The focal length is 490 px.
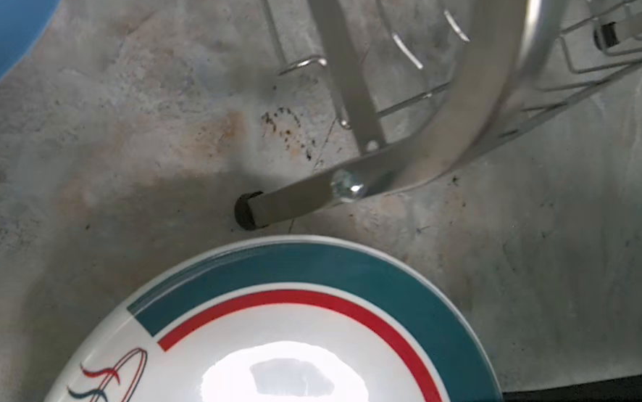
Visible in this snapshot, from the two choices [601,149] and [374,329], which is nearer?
[374,329]

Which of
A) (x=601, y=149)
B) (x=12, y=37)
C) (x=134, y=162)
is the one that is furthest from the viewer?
(x=601, y=149)

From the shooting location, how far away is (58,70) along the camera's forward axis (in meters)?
0.178

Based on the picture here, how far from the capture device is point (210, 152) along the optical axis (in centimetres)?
21.3

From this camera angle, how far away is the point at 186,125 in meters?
0.208

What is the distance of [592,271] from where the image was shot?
1.211ft

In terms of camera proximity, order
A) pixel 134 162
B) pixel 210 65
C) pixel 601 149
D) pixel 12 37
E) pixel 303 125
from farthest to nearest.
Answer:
pixel 601 149
pixel 303 125
pixel 210 65
pixel 134 162
pixel 12 37

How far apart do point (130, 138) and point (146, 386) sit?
0.093 meters

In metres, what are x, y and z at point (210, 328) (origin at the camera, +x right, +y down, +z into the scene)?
(-0.042, 0.045, 0.176)

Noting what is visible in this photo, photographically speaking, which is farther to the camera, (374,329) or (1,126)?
(374,329)

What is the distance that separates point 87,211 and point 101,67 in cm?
5.6

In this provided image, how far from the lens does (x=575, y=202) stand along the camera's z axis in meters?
0.366

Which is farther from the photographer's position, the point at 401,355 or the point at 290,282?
the point at 401,355

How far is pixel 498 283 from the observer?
0.314m

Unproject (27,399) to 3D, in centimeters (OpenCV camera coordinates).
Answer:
(-10.7, 6.8, 15.8)

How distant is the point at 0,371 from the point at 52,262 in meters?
0.041

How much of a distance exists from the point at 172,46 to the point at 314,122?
0.077 m

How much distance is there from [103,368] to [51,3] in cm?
12.6

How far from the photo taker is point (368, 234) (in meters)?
0.261

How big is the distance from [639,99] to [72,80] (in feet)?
1.331

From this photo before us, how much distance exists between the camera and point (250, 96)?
228mm

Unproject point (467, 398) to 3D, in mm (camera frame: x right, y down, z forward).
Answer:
(60, 79, 221)

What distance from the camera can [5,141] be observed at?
6.44 inches
